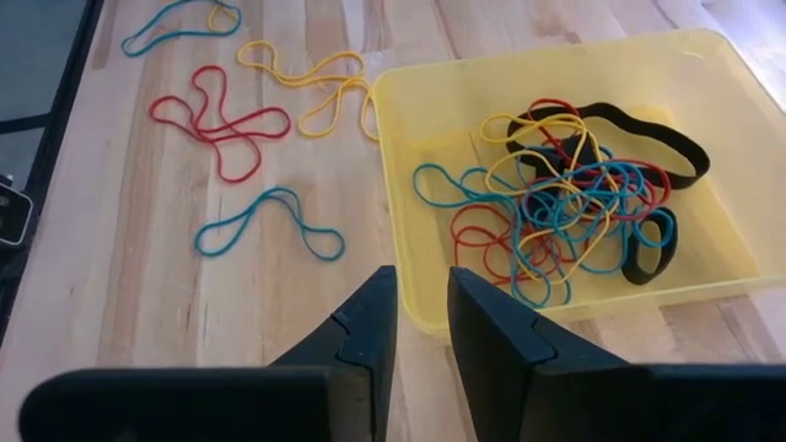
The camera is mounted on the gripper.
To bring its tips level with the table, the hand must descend 16.3 centimetres.
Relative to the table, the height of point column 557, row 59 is 5.5 centimetres.
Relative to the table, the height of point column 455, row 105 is 2.6 centimetres.
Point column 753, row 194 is 1.9 centimetres above the table.
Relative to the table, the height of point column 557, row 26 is 0.0 centimetres.
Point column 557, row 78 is 3.8 centimetres above the table.
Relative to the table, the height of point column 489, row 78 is 4.7 centimetres.
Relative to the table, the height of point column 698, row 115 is 1.9 centimetres.
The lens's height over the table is 26.9 centimetres.
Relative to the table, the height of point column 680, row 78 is 3.1 centimetres.
